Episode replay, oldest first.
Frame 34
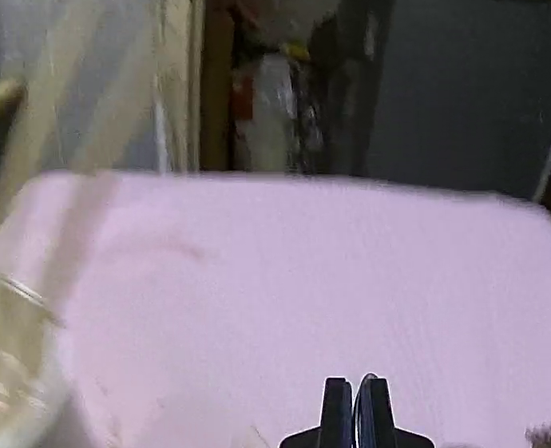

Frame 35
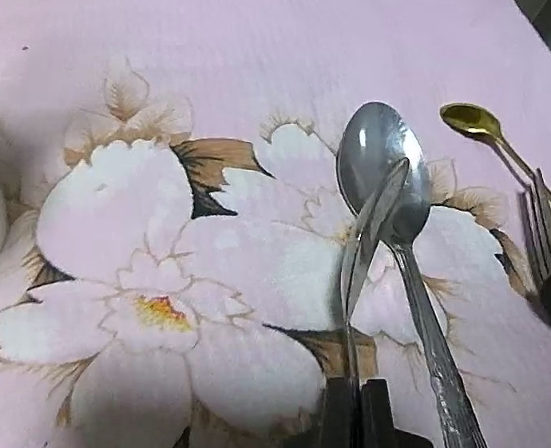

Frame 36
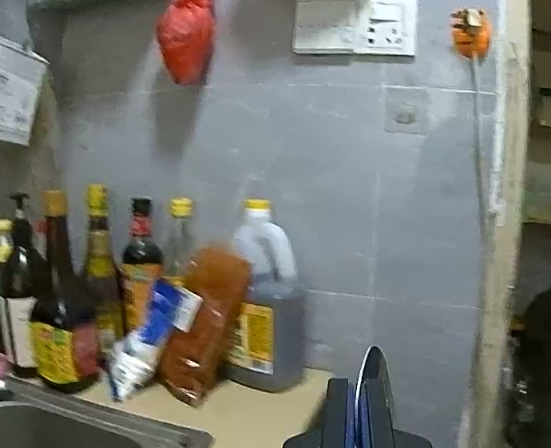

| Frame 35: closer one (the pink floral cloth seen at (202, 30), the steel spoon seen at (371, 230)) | steel spoon |
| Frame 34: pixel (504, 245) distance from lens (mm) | 352 |
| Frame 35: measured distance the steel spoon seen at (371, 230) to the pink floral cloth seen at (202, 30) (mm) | 117 |
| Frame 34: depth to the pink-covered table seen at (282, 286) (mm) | 292 |
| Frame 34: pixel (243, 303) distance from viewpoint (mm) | 277 |
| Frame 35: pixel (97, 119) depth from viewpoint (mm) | 166 |
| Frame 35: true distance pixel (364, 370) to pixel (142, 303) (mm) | 66 |
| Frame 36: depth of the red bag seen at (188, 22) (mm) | 650 |
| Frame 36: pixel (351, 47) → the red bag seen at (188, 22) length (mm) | 232 |
